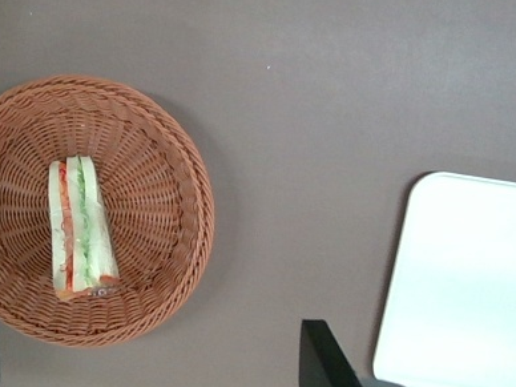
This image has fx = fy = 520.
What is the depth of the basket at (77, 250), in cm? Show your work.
Physical size: about 28.9 cm
Opposite edges: (77, 76), (77, 346)
Apparent size = 346 - 76 = 270 px
Distance = focal length * physical size / apparent size = 520 * 28.9 / 270 = 55.7 cm
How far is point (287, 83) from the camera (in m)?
0.560
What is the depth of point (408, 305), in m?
0.584
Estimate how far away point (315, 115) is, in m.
0.563
